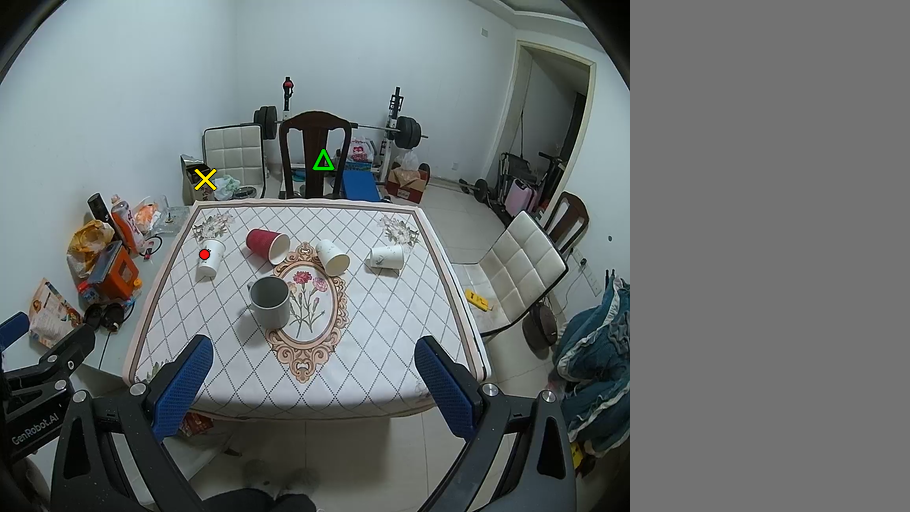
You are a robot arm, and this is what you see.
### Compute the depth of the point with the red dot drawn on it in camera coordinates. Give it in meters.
0.63

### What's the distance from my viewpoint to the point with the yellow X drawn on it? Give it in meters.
1.21

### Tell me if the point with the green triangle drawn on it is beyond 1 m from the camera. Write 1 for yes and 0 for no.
1

